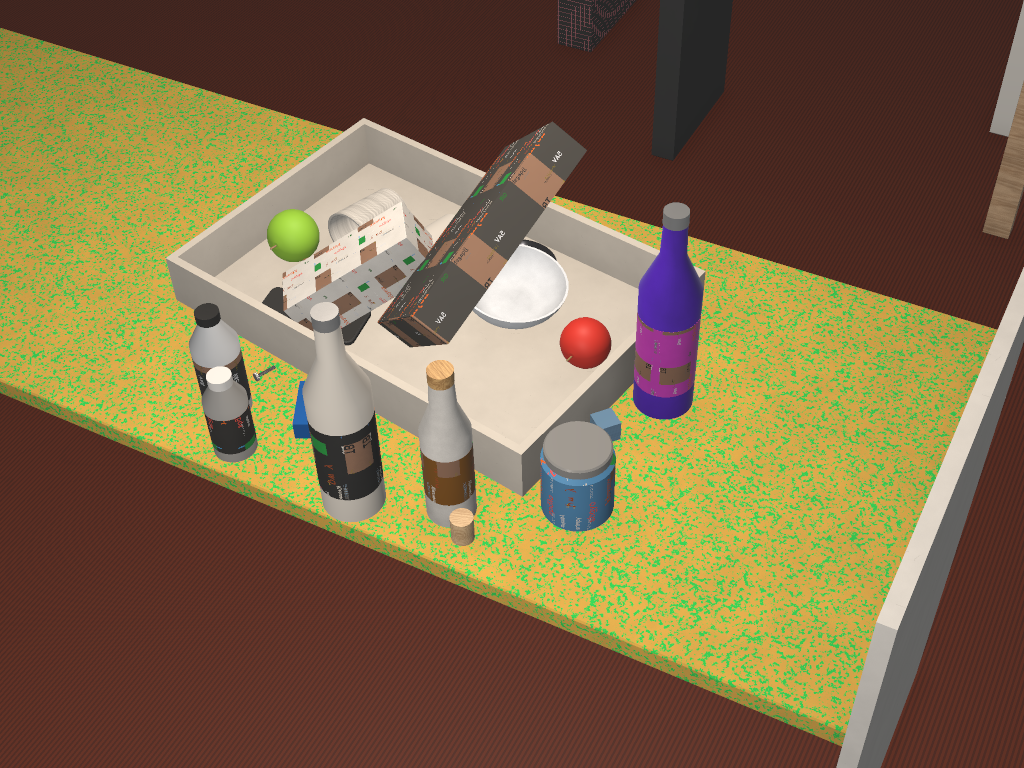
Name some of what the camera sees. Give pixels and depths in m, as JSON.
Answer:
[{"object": "jar", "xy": [577, 476], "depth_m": 1.568}, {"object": "bowl", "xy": [524, 291], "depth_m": 1.888}]

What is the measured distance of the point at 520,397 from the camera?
1791mm

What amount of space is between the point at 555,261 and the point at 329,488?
0.46 m

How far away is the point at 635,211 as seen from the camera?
334.8cm

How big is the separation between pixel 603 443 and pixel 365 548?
115.4cm

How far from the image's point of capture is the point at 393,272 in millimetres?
1793

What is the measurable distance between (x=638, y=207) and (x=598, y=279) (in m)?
1.45

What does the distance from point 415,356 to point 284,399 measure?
0.18 m

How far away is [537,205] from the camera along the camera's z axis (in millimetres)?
1641

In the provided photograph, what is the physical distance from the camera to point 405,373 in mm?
1827

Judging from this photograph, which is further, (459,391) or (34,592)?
(34,592)

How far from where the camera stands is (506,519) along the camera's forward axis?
165.5 centimetres

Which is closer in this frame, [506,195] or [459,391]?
[506,195]

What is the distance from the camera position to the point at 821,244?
3.25 m

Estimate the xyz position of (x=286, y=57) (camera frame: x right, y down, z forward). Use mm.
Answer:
(-619, -896, 3859)

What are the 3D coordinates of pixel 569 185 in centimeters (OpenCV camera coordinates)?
(14.0, -48.3, 342.6)

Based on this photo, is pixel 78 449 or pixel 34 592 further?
pixel 78 449

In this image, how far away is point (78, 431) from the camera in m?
2.89
